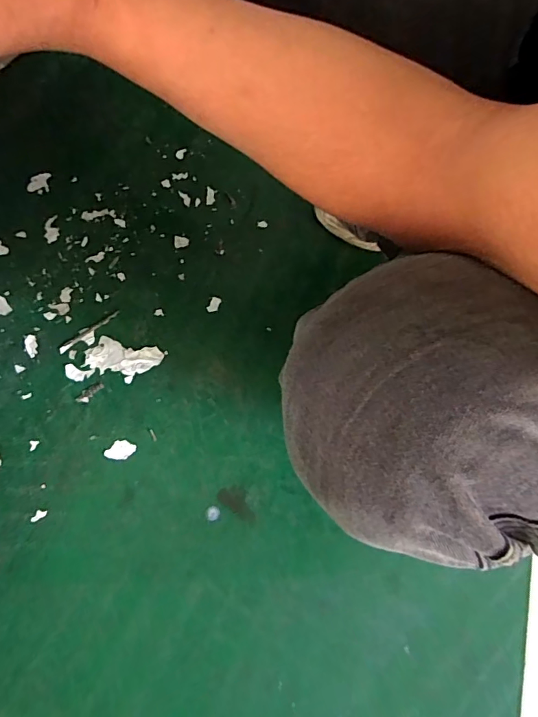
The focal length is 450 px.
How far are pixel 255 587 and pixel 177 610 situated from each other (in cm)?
9.2

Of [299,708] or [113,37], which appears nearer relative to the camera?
[113,37]

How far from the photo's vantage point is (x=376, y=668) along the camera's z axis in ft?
1.678

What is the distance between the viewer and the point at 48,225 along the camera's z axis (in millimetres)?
674

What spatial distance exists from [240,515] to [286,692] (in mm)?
181

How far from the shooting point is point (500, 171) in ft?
0.706

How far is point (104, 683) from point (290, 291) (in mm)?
531

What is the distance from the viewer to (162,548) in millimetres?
526

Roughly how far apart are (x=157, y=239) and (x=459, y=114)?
1.690 feet

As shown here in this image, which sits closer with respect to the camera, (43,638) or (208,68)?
(208,68)

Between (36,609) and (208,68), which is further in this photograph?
(36,609)

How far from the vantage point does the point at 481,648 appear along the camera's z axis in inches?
21.17

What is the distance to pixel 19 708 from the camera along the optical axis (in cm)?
44.6

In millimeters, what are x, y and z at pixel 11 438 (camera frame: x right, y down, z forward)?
(-333, 102, 550)

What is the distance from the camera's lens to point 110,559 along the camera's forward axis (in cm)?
51.4

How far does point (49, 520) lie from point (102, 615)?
0.407 ft

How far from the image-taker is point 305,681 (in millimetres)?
489

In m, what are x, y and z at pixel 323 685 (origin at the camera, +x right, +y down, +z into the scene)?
(0.053, 0.344, 0.491)

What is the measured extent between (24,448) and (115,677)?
0.280m

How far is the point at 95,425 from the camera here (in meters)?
0.570

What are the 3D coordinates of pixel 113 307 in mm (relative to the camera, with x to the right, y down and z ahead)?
(-229, -74, 633)
